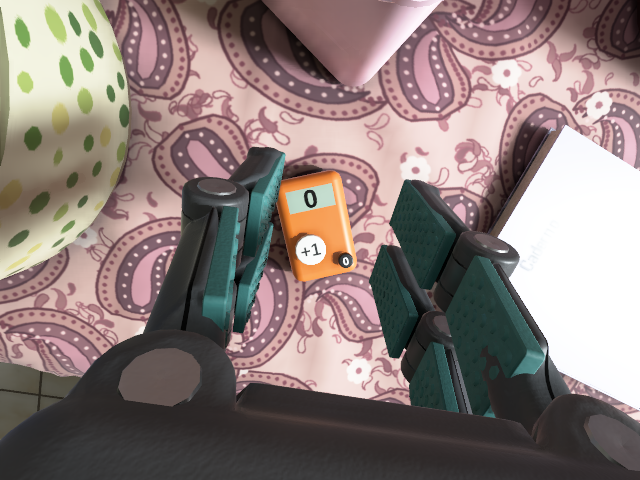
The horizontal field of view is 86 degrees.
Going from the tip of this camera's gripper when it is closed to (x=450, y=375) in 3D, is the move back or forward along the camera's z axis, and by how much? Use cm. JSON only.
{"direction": "back", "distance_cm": 3.9}

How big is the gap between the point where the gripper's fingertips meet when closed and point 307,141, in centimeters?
12.3

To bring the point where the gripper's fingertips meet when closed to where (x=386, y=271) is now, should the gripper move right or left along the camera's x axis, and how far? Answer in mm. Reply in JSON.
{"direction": "right", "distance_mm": 22}

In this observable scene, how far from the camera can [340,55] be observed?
0.595 feet

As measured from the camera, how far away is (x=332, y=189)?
0.719 ft

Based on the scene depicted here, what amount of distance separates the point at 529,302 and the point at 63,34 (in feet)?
1.03

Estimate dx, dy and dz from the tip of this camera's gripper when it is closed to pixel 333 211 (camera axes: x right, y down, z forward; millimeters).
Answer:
(4, -19, 93)

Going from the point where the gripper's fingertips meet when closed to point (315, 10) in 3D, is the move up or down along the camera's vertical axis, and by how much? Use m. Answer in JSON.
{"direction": "up", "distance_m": 0.108}

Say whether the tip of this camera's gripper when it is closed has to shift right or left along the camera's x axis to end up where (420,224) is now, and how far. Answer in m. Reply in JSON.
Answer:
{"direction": "right", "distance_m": 0.028}

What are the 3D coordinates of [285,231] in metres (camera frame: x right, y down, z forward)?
(-0.023, -0.006, 0.225)

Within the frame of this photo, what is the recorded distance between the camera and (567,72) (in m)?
0.24

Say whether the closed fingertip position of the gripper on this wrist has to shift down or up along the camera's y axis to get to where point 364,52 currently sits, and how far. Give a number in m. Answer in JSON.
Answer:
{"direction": "up", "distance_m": 0.088}

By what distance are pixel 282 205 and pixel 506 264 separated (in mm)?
154

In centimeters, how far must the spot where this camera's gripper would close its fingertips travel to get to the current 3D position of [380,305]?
3.2

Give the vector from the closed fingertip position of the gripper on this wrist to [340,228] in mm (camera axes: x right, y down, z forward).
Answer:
(9, -9, 96)

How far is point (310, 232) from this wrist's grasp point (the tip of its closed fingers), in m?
0.10

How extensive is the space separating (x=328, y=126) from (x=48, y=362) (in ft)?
0.87

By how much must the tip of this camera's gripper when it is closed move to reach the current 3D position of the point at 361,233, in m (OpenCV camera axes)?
(0.025, -0.006, 0.120)

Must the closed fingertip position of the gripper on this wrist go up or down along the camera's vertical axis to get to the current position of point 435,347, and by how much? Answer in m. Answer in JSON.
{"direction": "down", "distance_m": 0.030}

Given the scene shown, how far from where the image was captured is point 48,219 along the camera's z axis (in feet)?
0.57
